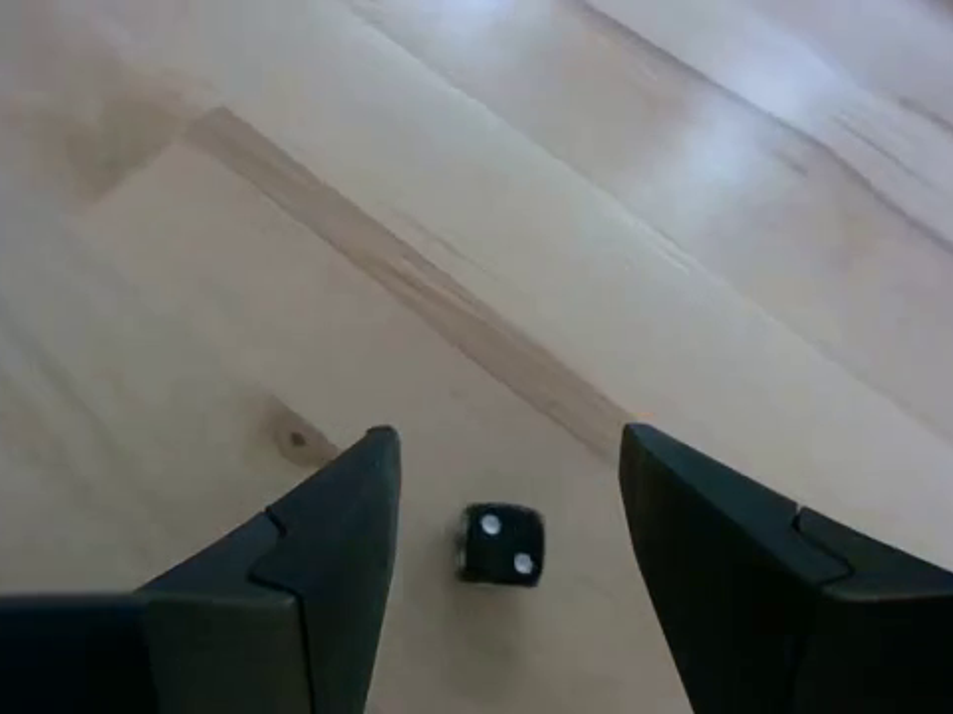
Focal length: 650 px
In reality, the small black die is 0.015 metres wide.
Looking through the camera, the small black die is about 0.112 metres away.
